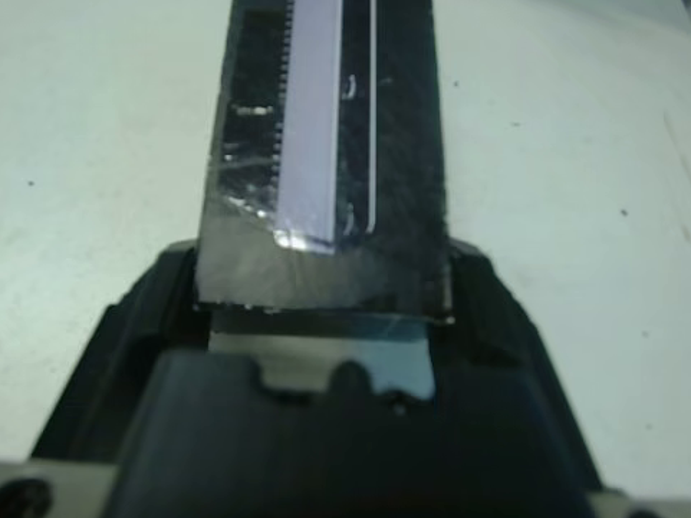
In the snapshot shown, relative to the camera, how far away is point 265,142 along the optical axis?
100 mm

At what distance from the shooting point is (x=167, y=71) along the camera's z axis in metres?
0.159

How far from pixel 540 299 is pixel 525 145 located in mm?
75

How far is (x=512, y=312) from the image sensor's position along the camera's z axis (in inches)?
3.37

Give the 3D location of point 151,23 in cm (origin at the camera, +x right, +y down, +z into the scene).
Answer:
(-7.6, -9.3, 16.7)

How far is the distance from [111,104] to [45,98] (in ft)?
0.068

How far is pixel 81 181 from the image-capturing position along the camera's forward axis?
0.427ft

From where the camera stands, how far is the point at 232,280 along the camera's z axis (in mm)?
87

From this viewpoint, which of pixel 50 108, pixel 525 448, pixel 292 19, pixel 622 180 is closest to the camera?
pixel 525 448

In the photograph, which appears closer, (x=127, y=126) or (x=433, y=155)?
(x=433, y=155)

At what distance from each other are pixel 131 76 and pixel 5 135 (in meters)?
0.047

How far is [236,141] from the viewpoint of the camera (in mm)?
99

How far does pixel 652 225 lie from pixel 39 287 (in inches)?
9.44

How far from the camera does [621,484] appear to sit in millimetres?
139

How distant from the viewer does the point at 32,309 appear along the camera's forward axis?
0.362ft

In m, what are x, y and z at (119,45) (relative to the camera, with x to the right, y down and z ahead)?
(-0.085, -0.080, 0.158)

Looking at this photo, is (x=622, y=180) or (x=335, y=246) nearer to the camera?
(x=335, y=246)

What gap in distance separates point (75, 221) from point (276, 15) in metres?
0.083

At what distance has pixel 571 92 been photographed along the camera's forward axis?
226mm

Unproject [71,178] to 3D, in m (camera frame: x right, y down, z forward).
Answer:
(-0.086, -0.025, 0.130)

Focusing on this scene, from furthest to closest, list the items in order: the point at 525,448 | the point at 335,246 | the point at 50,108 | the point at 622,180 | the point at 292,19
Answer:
1. the point at 622,180
2. the point at 50,108
3. the point at 292,19
4. the point at 335,246
5. the point at 525,448

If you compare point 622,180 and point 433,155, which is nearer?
point 433,155

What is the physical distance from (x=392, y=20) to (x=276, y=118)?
4.3 cm
